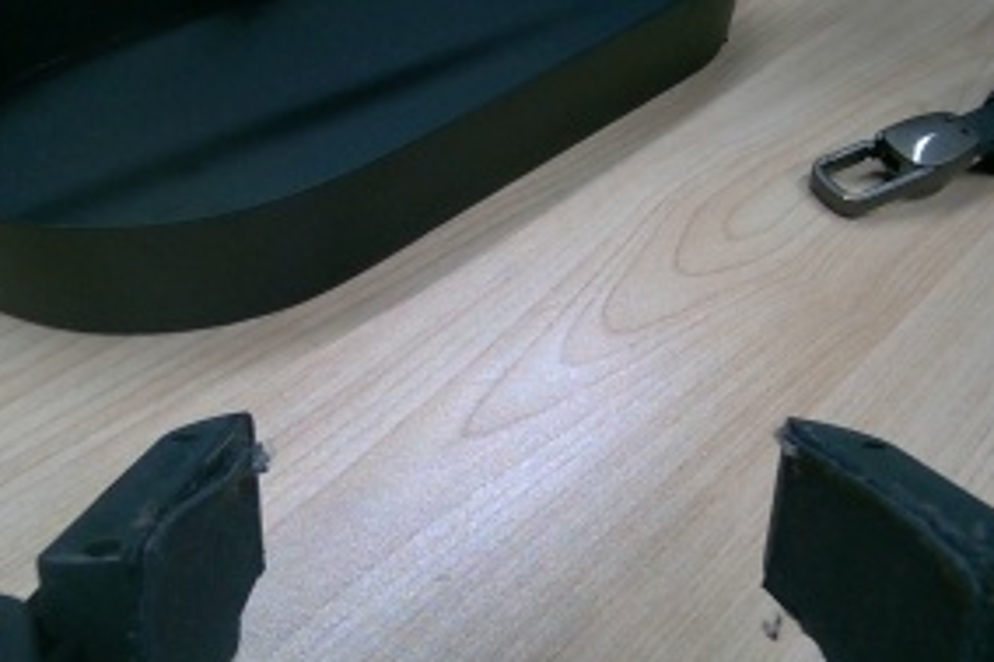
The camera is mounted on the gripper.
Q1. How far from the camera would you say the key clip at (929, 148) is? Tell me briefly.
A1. From where the picture was taken, the key clip at (929, 148) is about 205 millimeters away.

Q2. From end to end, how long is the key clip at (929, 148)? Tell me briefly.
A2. Taking its longest dimension, the key clip at (929, 148) measures about 46 millimeters.

